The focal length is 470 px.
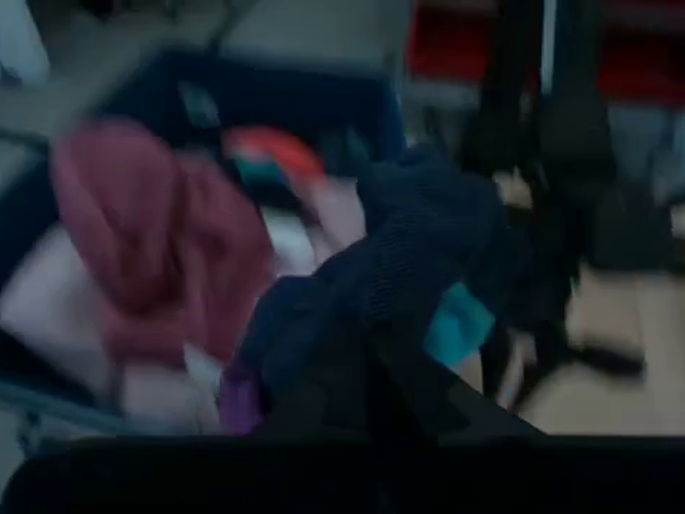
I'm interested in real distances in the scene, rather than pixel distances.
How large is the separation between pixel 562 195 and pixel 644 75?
1752mm

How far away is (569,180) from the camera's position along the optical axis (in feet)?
1.318

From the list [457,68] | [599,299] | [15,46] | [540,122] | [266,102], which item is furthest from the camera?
[15,46]

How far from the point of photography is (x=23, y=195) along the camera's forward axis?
357 mm

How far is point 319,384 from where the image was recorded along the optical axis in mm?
72

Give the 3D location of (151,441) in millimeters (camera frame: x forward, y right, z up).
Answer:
(35, -15, -14)

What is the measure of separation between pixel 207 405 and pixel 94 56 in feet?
9.390

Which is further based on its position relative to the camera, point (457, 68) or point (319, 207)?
point (457, 68)

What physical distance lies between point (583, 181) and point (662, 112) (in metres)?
1.881

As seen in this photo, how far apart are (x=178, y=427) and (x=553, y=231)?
0.339 m

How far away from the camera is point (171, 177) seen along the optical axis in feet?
0.955

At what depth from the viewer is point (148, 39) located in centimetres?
265.1

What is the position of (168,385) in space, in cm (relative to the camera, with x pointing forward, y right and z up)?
(27.4, -10.4, -7.7)

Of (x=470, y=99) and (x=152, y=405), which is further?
(x=470, y=99)

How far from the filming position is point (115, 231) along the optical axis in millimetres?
286

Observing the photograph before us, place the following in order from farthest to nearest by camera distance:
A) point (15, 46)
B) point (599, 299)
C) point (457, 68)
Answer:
point (15, 46) → point (457, 68) → point (599, 299)

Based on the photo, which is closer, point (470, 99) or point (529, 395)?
point (529, 395)

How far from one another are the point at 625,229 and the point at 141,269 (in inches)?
13.28

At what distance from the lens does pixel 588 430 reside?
50.3cm

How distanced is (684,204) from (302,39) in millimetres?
2474

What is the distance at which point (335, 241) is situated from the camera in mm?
362

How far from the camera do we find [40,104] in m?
2.249

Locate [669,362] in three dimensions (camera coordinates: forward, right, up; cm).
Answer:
(55.8, 38.7, -12.5)
